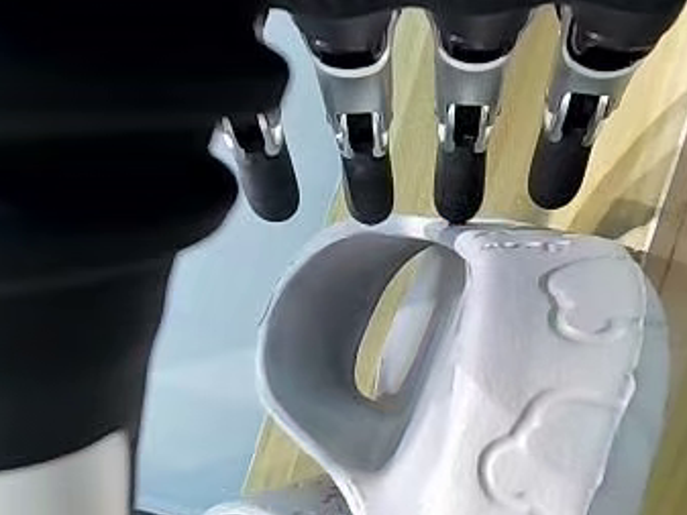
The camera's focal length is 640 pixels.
Relative to the camera, is point (541, 375) farther off than point (325, 257)? Answer yes or no.
Answer: No.
What's the depth to point (506, 393) in inches?
Answer: 4
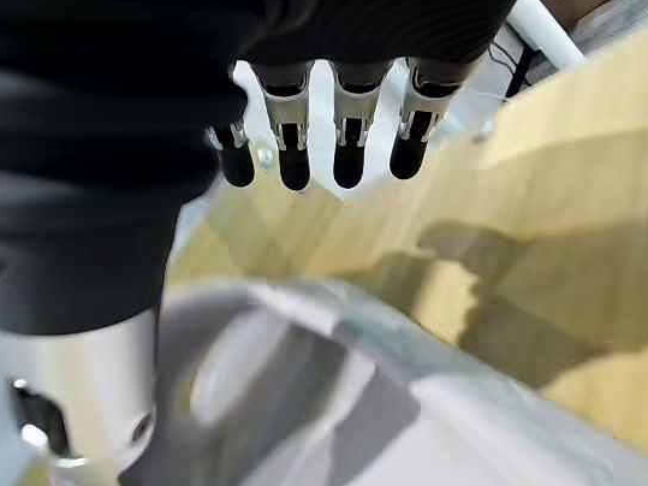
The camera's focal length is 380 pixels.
Relative to the camera, is point (167, 444) farther off than point (321, 341)? Answer yes or no.
Answer: No.
What's the depth to point (279, 472) in inches?
Answer: 7
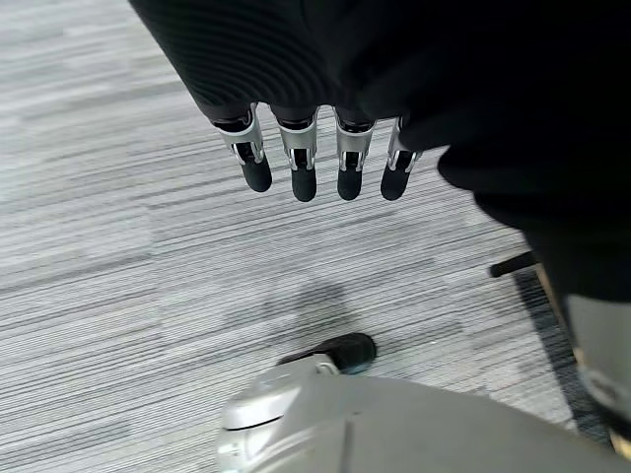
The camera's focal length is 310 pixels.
Relative to the camera, is point (89, 321) farther off than point (173, 175)? Answer yes or no.
Answer: No.
What's the depth to point (607, 233) in inches?
Answer: 3
